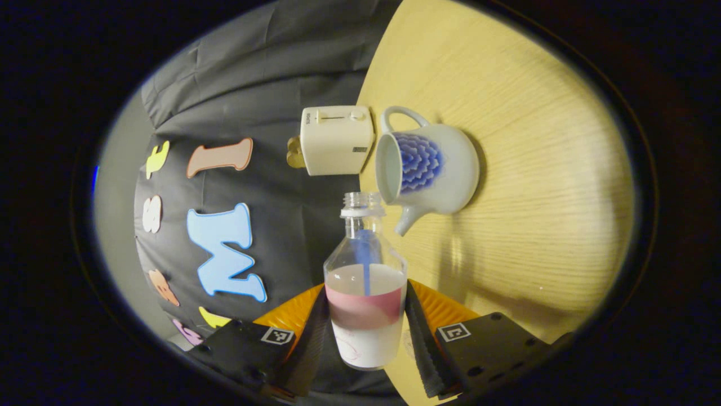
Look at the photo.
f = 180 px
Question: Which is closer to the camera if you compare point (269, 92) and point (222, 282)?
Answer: point (222, 282)

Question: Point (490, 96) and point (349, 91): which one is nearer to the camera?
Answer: point (490, 96)

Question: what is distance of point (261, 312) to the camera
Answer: 460 millimeters

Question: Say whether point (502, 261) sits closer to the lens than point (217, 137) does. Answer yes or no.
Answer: yes

